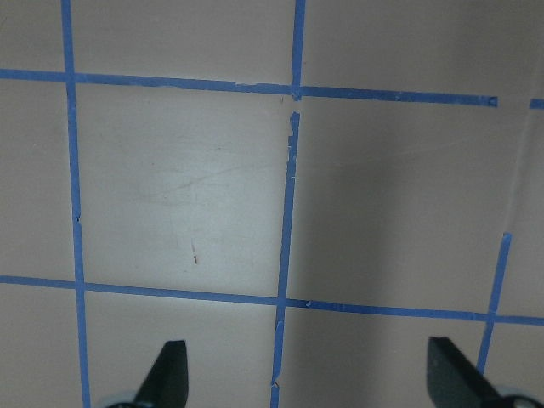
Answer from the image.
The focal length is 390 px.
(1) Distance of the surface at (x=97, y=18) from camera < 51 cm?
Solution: yes
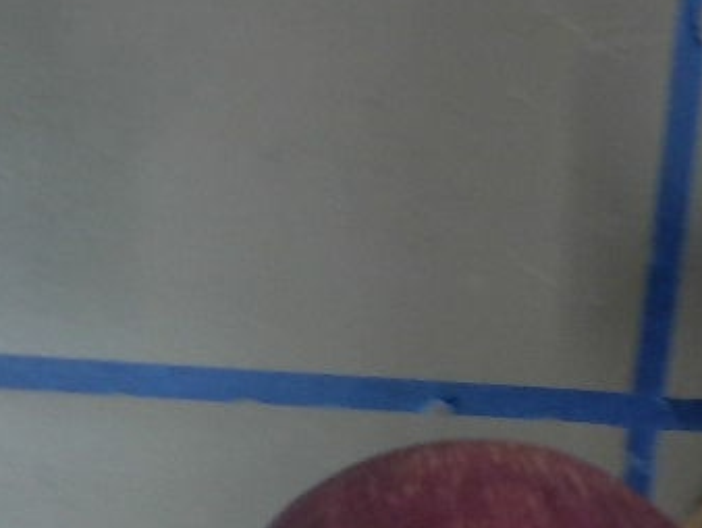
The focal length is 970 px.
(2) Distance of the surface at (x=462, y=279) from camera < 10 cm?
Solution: no
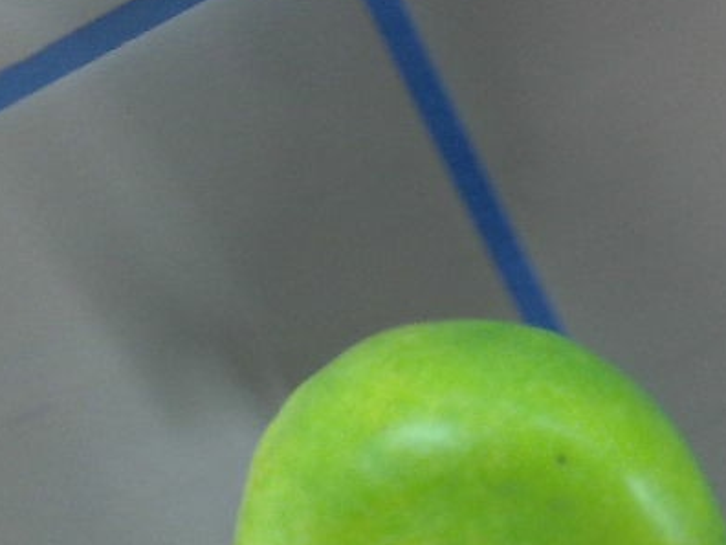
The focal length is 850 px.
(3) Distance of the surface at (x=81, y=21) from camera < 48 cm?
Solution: yes
